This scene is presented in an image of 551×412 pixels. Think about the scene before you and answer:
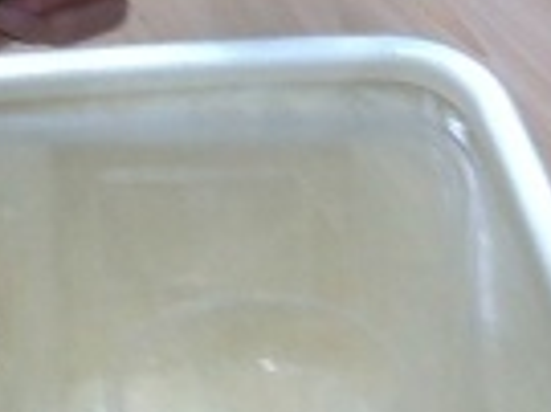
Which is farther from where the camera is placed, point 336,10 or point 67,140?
point 336,10

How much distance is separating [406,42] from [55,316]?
0.14m

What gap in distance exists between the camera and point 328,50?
0.22 meters

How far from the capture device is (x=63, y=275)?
26.4 centimetres

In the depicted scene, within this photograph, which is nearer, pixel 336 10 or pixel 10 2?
pixel 10 2

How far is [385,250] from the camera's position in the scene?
0.26m

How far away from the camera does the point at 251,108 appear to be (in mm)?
227

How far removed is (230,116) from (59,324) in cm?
9.5

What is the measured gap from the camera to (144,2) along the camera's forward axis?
475 millimetres

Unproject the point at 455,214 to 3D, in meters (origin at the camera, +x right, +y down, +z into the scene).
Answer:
(0.044, 0.002, 0.221)

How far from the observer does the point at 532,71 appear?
0.45 meters

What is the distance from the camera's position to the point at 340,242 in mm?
265

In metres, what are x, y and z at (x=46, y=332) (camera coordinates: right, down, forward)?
(-0.071, 0.039, 0.277)

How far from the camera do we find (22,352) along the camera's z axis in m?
0.28

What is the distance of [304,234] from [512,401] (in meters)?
0.09

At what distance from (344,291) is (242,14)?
0.779 ft

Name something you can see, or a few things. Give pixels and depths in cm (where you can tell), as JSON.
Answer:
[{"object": "cup", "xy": [267, 409]}, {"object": "tub", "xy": [206, 79], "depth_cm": 21.9}]
